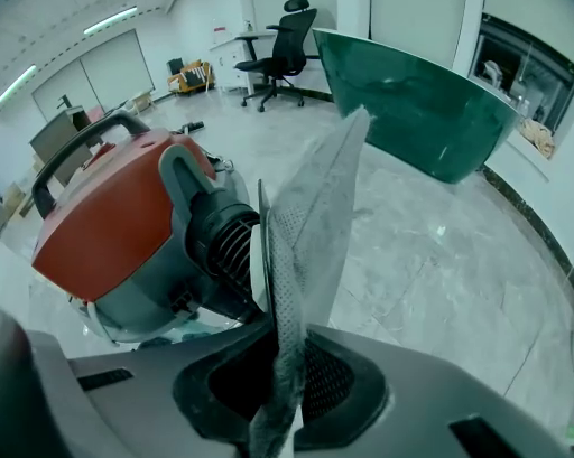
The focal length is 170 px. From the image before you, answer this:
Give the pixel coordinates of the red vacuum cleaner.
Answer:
(104, 223)

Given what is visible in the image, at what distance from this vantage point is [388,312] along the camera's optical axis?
403 millimetres

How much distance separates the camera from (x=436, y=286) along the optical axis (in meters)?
0.432

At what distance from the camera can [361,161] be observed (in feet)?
2.761

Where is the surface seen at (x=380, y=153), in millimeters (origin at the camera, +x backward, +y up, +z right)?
(-896, 447, 549)

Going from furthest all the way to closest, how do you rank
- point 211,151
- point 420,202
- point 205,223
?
1. point 211,151
2. point 420,202
3. point 205,223

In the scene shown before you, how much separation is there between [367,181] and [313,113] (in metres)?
0.989

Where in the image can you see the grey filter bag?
(311,213)

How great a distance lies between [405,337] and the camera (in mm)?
356

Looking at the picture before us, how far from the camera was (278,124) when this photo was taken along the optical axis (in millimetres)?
1186

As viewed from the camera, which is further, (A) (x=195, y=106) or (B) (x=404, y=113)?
(A) (x=195, y=106)

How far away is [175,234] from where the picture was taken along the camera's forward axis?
115mm

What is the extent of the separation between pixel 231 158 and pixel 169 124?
1.527 metres

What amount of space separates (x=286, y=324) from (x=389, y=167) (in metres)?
0.989

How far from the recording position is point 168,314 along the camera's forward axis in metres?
0.128

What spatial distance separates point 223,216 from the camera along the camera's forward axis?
10.9cm

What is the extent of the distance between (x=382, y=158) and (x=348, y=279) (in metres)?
0.767

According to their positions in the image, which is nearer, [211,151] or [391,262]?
[391,262]

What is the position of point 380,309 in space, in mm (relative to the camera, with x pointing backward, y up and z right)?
(-411, -222, 263)
